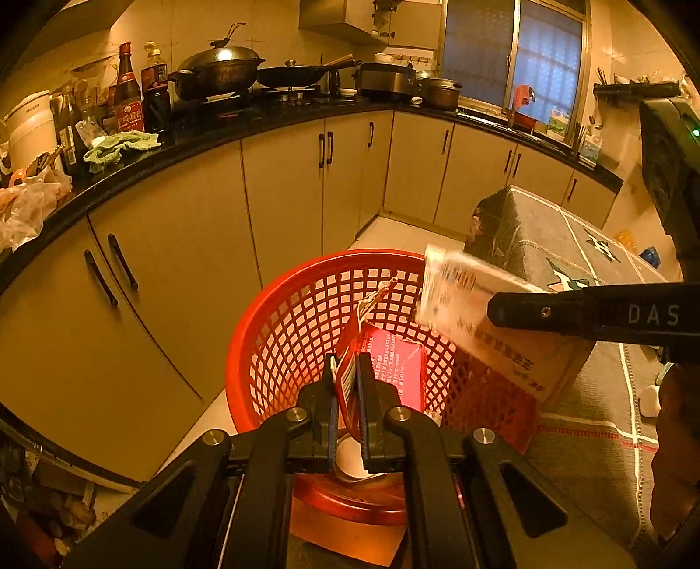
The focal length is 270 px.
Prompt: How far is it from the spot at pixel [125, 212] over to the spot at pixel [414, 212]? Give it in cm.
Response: My estimate is 159.1 centimeters.

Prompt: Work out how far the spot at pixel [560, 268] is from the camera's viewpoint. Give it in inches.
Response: Depth: 10.1 inches.

